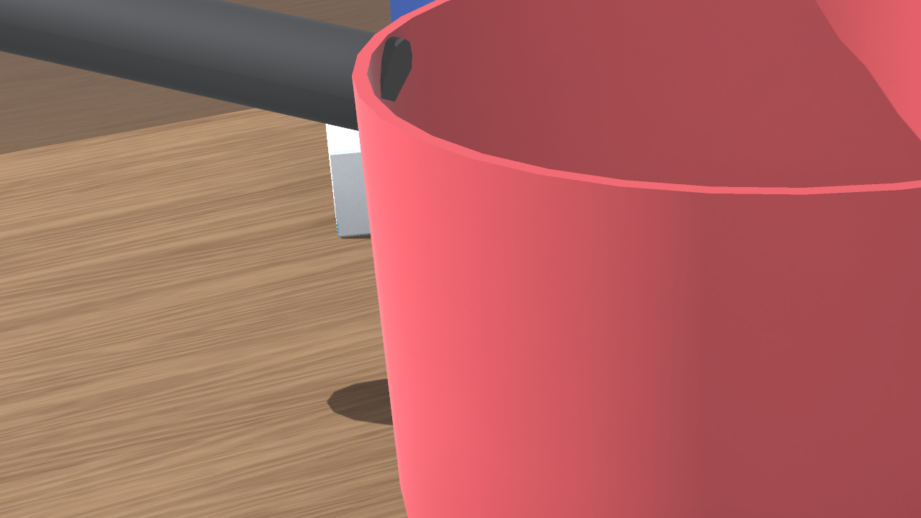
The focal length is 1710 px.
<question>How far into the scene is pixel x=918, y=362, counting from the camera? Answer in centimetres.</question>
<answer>28.0</answer>
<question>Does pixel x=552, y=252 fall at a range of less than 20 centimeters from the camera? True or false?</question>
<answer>False.</answer>
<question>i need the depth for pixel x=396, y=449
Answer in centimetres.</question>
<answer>37.2</answer>
